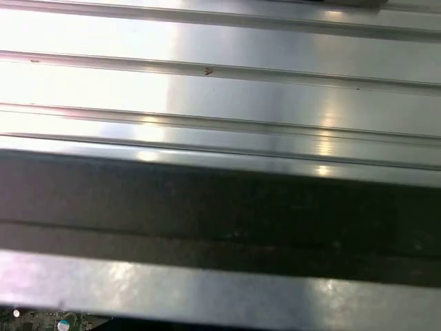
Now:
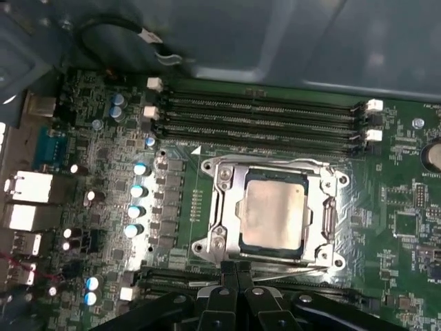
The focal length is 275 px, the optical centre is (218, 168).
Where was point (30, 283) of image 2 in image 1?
out of view
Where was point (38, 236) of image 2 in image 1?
out of view
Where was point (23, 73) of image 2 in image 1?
out of view
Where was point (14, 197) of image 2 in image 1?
out of view
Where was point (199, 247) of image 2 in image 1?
out of view
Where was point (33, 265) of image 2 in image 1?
out of view
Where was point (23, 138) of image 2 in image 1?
out of view
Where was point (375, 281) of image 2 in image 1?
out of view
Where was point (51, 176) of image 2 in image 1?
out of view
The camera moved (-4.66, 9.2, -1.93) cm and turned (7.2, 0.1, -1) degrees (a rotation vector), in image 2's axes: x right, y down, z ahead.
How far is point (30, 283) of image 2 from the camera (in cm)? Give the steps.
In image 1: out of view, so can't triangulate
Depth ≈ 16.6 cm
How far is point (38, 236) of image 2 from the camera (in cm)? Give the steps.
In image 1: out of view, so can't triangulate
Depth ≈ 17.0 cm
